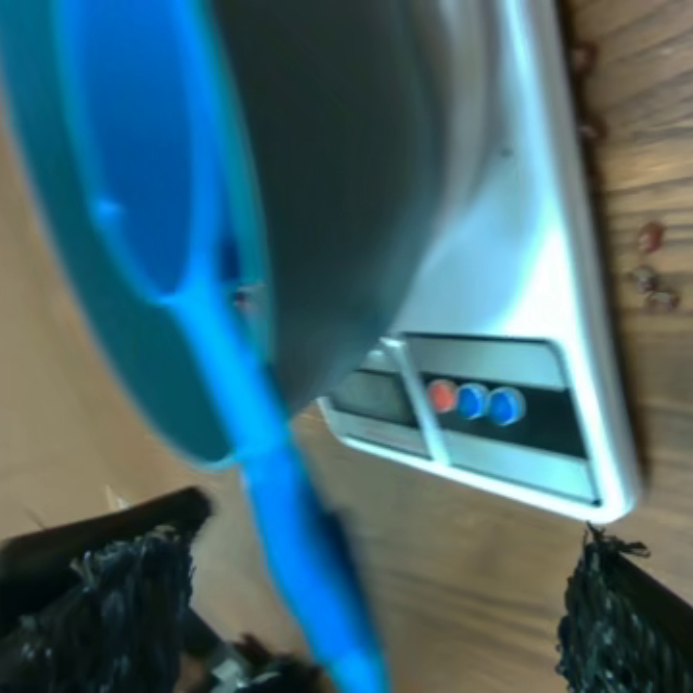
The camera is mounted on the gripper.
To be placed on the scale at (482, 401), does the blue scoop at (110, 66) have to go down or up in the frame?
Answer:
Down
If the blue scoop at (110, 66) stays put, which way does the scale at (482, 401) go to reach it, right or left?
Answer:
Left
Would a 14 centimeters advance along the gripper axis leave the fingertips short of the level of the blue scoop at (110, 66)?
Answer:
No
